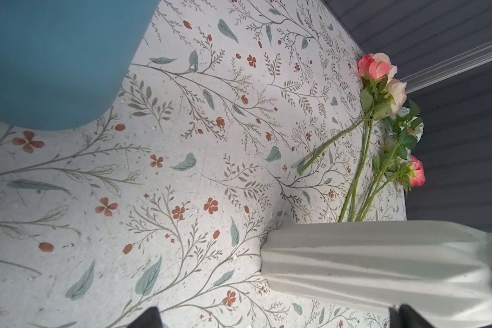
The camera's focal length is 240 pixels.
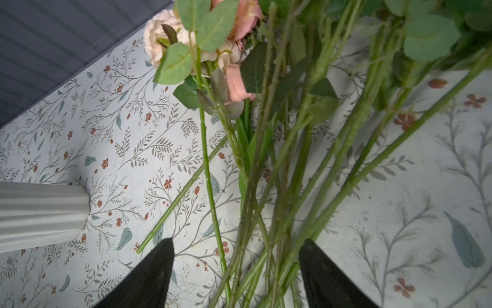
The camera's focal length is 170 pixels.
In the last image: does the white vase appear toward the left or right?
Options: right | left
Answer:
left
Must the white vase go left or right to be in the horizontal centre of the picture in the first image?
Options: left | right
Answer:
left
